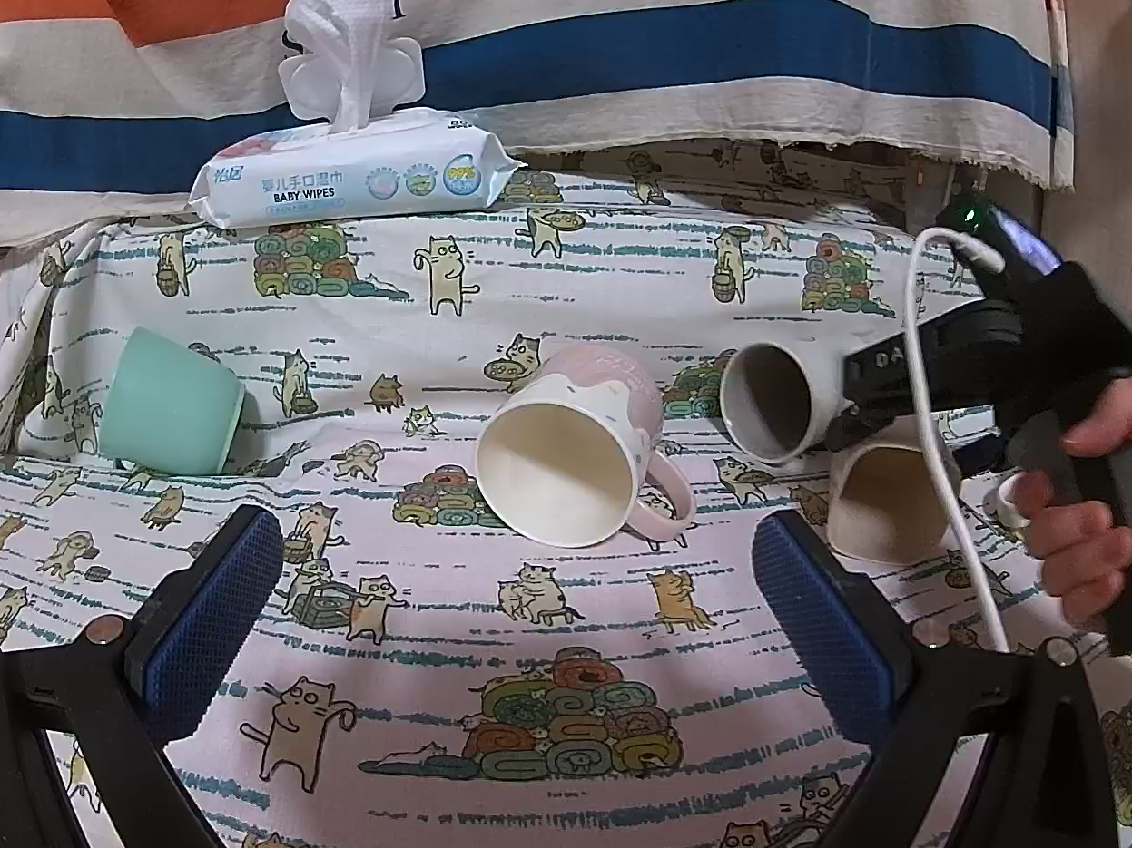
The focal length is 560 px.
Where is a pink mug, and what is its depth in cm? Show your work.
Location: (571, 459)
Edges: (544, 365), (602, 540)
Size in pixels = sqrt((602 - 544)^2 + (540 - 365)^2) = 184 px
Physical size ≈ 9.3 cm
Depth = focal length * physical size / size in pixels = 560 * 9.3 / 184 = 28.3 cm
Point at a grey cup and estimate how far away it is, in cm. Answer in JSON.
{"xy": [766, 402], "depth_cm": 37.7}
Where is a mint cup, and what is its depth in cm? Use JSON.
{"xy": [171, 402], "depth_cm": 30.2}
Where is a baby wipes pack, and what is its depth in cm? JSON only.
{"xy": [353, 180], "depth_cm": 32.6}
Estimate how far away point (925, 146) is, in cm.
36.2
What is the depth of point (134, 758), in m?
0.040
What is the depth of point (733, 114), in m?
0.356
